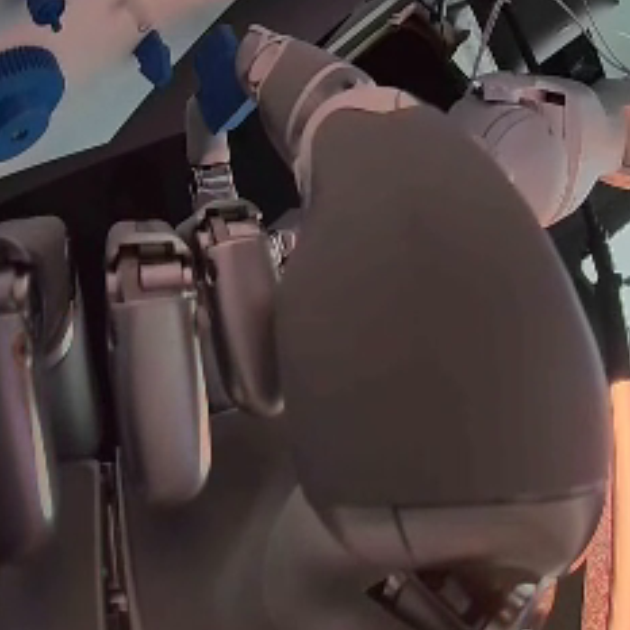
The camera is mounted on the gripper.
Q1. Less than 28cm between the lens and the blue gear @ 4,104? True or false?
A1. True

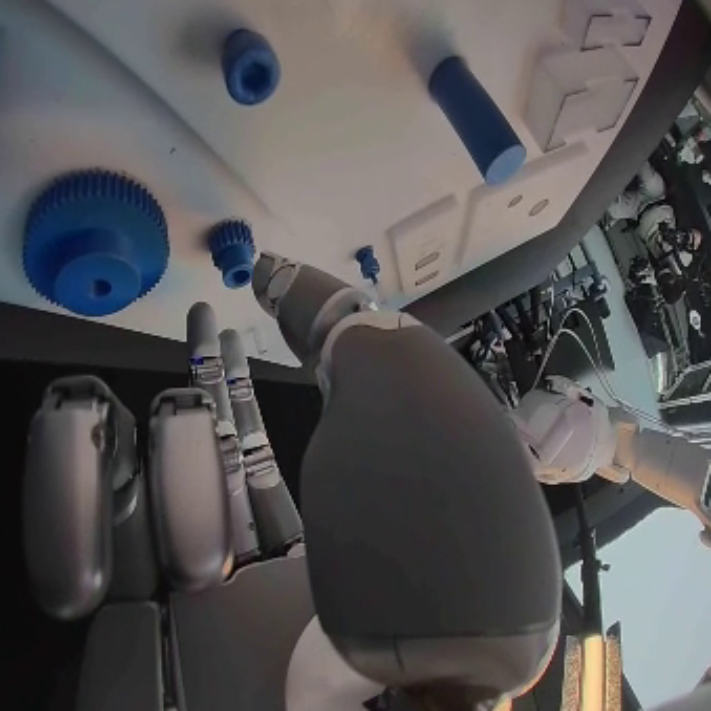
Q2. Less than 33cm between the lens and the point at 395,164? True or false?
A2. True

